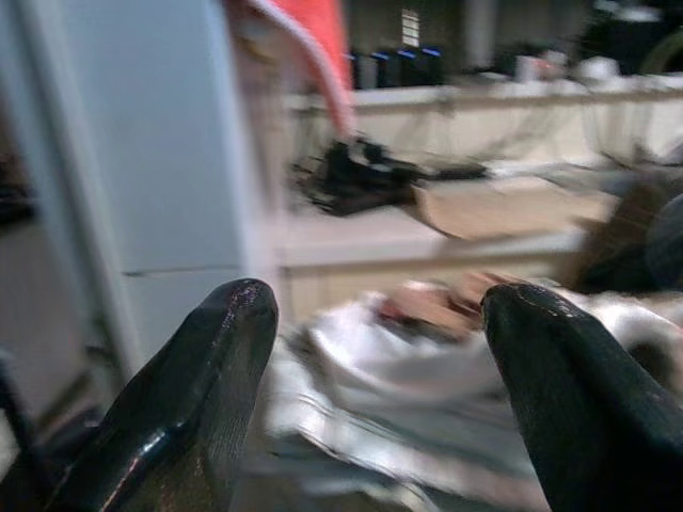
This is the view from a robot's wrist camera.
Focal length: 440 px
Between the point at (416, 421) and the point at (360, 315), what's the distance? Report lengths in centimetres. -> approx. 11.1 cm
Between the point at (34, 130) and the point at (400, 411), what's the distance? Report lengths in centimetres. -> approx. 41.0 cm
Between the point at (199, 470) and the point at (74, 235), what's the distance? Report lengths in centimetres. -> approx. 44.9 cm
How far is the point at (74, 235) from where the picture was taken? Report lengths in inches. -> approx. 17.0 in
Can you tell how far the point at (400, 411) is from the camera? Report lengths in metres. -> approx. 0.368 m
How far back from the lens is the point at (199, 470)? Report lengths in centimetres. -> approx. 6.2 cm
